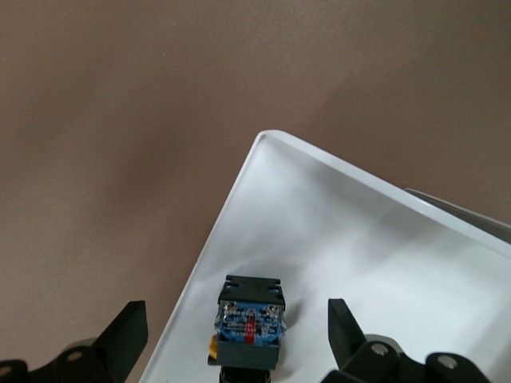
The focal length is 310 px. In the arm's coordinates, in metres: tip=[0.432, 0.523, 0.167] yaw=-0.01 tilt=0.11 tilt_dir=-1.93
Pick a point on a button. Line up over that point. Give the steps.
Button: pixel (249, 323)
Where the gripper would land: (237, 305)
Error right in the image: about 0.007 m
Error up in the image: about -0.006 m
Image right, in the arm's axes = (cos(yaw), sin(yaw)) = (cos(-0.01), sin(-0.01)) = (1.000, -0.010)
Image up, in the arm's axes = (-sin(yaw), cos(yaw)) = (0.010, 1.000)
Move = error right * image right + error up * image up = 0.007 * (1.000, -0.010) + (-0.006) * (0.010, 1.000) = (0.007, -0.006) m
Goal = tip + move = (0.432, 0.523) + (0.007, -0.006) = (0.439, 0.517) m
Length of the move = sqrt(0.007^2 + (-0.006)^2) = 0.009 m
Already lined up (within 0.02 m)? 0.009 < 0.02, so yes
